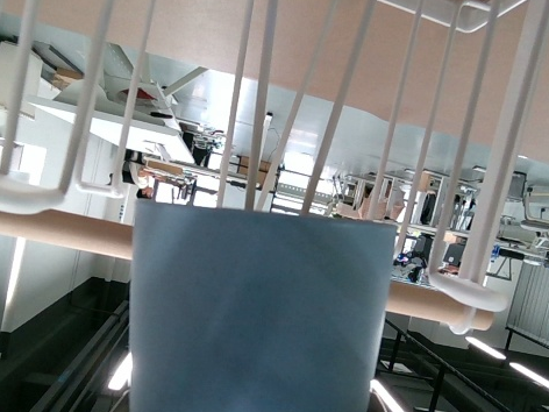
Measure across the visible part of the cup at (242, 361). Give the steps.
Physical span: about 6.5 cm
Opposite edges: (132, 356), (375, 368)
Span in the image = sqrt((375 - 132)^2 + (368 - 356)^2) = 243 px
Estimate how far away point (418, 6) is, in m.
0.258
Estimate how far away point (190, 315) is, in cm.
10.6
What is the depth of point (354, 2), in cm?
30.0
